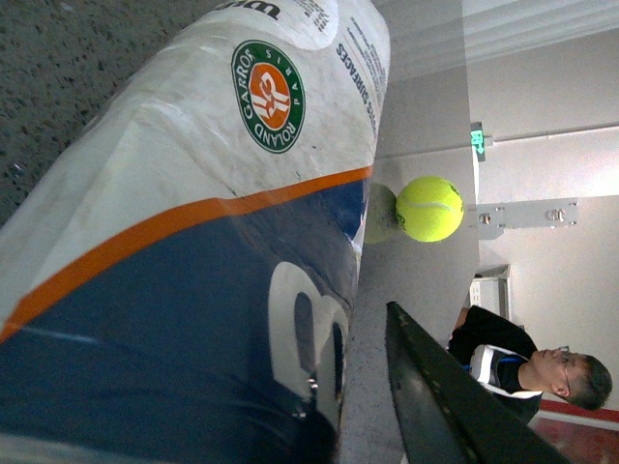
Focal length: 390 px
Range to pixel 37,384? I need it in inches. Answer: Around 2.5 in.
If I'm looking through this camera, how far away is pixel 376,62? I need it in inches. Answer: Around 7.5 in.
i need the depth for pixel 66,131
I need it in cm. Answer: Around 11.9 cm.
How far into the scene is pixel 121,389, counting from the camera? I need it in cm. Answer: Around 7.1 cm.
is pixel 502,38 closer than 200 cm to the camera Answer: Yep.
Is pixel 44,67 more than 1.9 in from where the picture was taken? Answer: Yep.
